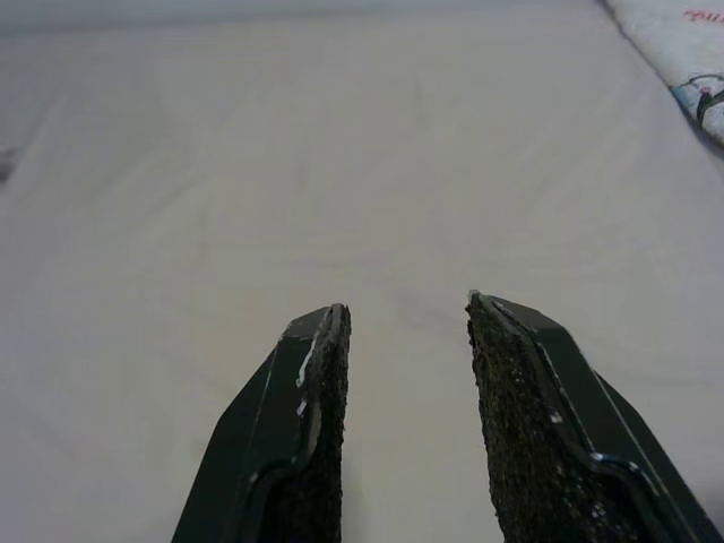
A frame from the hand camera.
**Question:** Give an estimate of the distance between the surface at (623, 220) and the surface at (619, 320). Answer in a sentence.
**Answer:** A string stretched from the surface at (623, 220) to the surface at (619, 320) would measure 4.9 inches.

**Question:** Give an estimate of the distance between the surface at (57, 220) and the surface at (60, 286). Answer in a sentence.
**Answer:** A string stretched from the surface at (57, 220) to the surface at (60, 286) would measure 3.9 inches.

**Question:** Give an estimate of the distance between the surface at (456, 22) and the surface at (562, 436). Answer in a sentence.
**Answer:** A string stretched from the surface at (456, 22) to the surface at (562, 436) would measure 34.0 inches.

**Question:** depth check: the surface at (456, 22) vs the surface at (619, 320), which is farther
Answer in a sentence.
**Answer:** Between the surface at (619, 320) and the surface at (456, 22), the one that lies farther from the camera is the surface at (456, 22).

**Question:** What is the depth value of the surface at (623, 220)? Answer in a sentence.
**Answer:** From where the picture was taken, the surface at (623, 220) is about 18.3 inches away.

**Question:** How far is the surface at (562, 436) from where the picture was taken? Answer in a sentence.
**Answer:** The surface at (562, 436) appears at a camera distance of 2.4 inches.

**Question:** What's the z-distance of the surface at (60, 286) from the camera? Answer in a sentence.
**Answer:** From the lens, the surface at (60, 286) is about 17.7 inches away.

